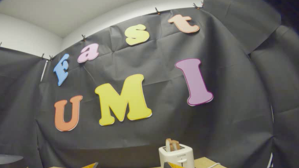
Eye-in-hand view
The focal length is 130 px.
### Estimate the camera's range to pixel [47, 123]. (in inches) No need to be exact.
32 in

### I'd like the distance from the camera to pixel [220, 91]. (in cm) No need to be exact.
66 cm

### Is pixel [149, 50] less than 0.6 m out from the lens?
no

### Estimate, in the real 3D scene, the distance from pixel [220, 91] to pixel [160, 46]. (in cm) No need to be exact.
51 cm

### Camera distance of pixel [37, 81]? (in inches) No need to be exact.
42 in

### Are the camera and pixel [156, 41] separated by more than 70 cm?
yes

